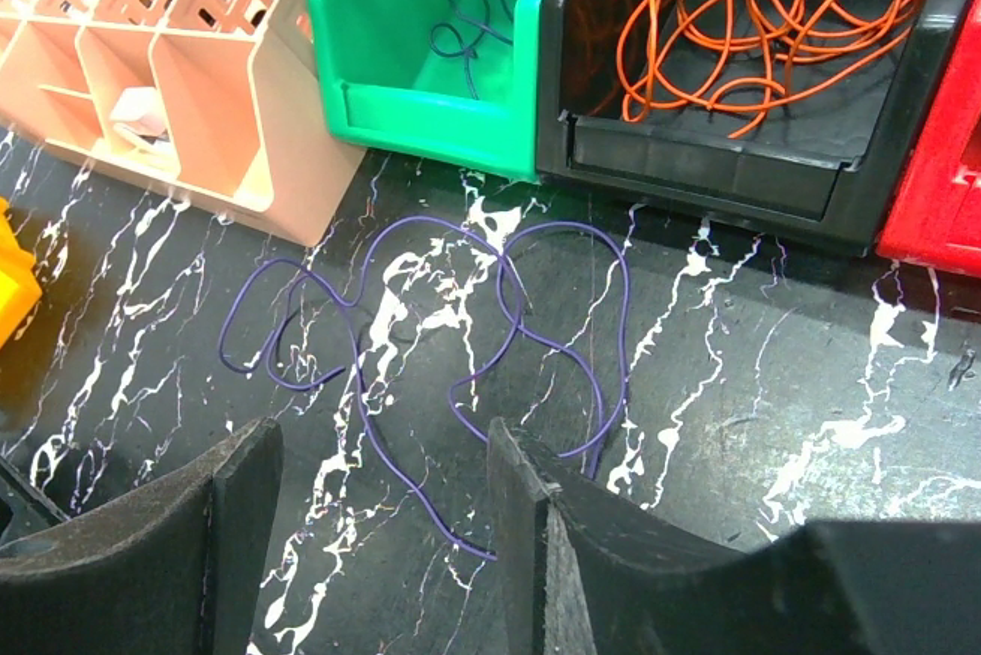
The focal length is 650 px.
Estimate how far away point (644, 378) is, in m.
0.25
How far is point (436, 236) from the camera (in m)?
0.32
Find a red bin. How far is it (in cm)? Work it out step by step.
Pixel: (978, 200)
Edges: (962, 27), (962, 273)
Apparent span = 273 - 27 = 246 px
Physical span ~ 6.6 cm
Depth = focal length * physical span / apparent span = 650 * 6.6 / 246 = 17.4 cm
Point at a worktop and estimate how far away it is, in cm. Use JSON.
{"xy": [754, 366], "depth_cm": 23.2}
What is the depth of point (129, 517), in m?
0.09
